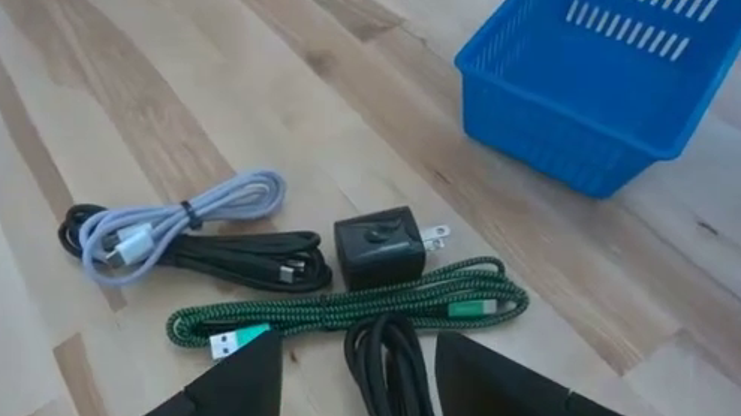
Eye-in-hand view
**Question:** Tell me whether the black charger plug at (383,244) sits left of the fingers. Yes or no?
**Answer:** no

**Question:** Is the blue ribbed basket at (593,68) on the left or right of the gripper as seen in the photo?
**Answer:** right

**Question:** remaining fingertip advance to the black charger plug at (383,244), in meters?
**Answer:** 0.126 m

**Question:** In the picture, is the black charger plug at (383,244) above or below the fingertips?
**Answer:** above

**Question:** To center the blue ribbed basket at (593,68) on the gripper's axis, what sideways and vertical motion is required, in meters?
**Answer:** right by 0.174 m, up by 0.065 m

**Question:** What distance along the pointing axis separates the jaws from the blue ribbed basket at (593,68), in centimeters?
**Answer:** 24.9 cm

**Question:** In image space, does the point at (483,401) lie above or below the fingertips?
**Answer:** below

